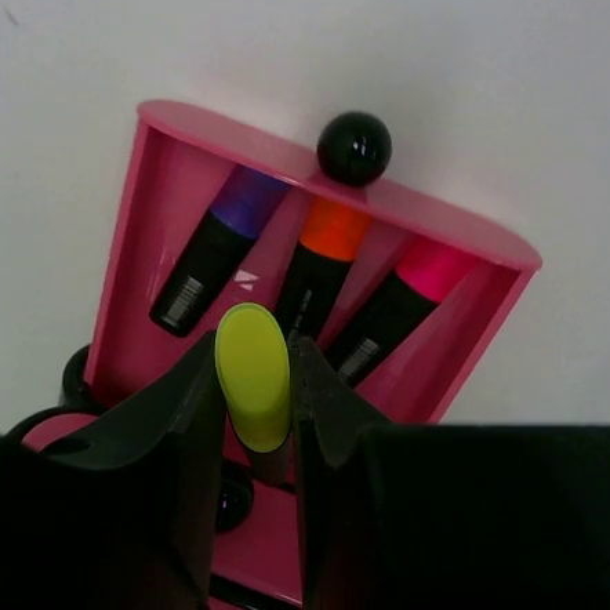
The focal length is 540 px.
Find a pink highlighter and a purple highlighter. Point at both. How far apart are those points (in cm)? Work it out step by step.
Pink highlighter: pixel (428, 272), depth: about 24.1 cm
Purple highlighter: pixel (246, 202), depth: about 24.1 cm
Difference across the image: about 8.7 cm
Depth difference = 24.1 - 24.1 = 0.0 cm
Straight-line distance = sqrt(difference across the image^2 + depth difference^2) = sqrt(8.7^2 + 0.0^2) = 8.7 cm
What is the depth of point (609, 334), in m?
0.263
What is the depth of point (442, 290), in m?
0.244
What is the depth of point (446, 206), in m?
0.241
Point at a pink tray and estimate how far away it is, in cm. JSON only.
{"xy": [185, 134], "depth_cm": 20.6}
